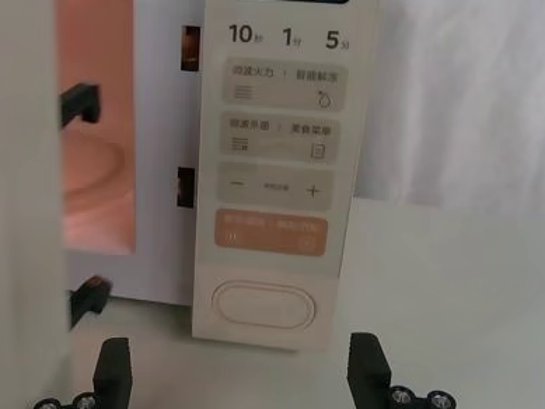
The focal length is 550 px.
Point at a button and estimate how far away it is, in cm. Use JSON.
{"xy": [275, 306], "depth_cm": 30.2}
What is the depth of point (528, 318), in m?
0.38
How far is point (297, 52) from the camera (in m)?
0.25
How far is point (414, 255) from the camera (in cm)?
44.7
